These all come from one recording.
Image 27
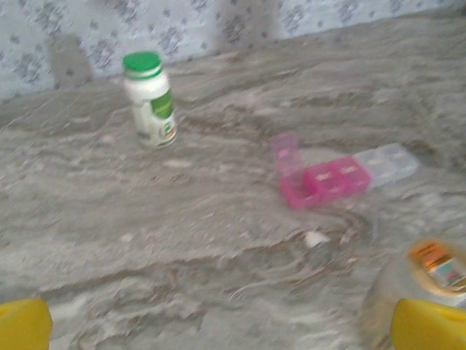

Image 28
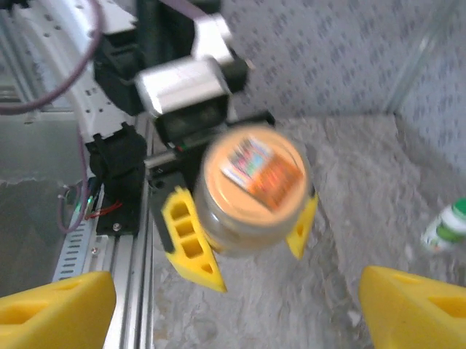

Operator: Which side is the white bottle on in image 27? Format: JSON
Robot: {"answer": "left"}
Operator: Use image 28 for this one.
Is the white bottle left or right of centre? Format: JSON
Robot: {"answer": "right"}
